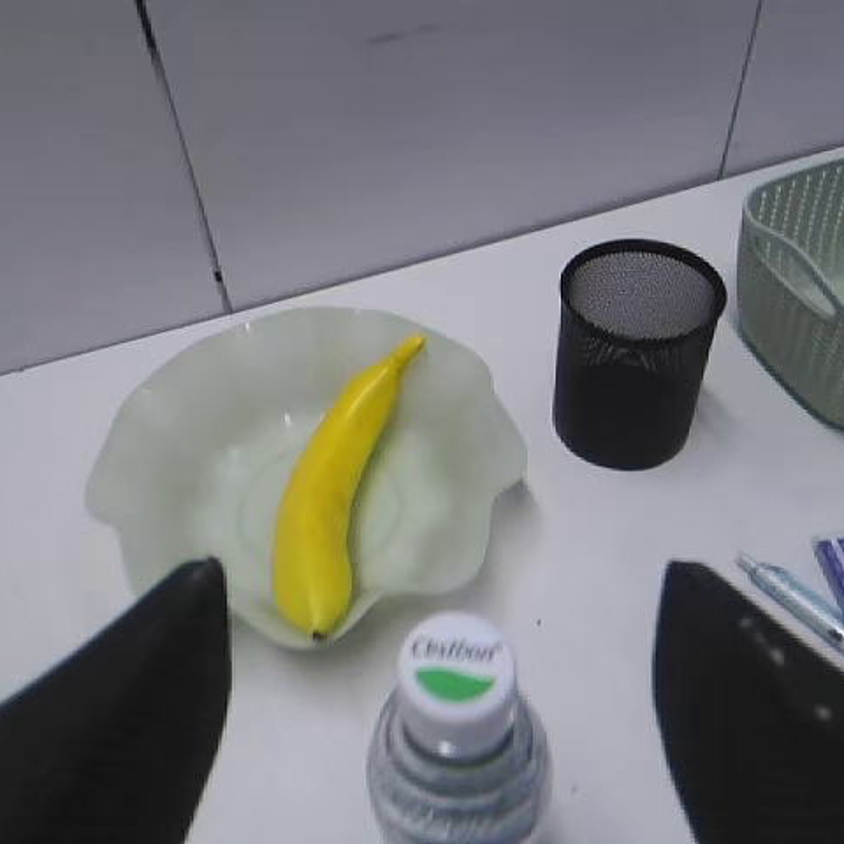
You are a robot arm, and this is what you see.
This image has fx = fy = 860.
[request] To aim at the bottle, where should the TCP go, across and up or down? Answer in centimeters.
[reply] 0.8 cm right / 11.1 cm down.
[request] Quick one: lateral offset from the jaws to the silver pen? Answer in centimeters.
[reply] 16.8 cm right.
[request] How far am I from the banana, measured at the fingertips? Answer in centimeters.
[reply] 28.8 cm.
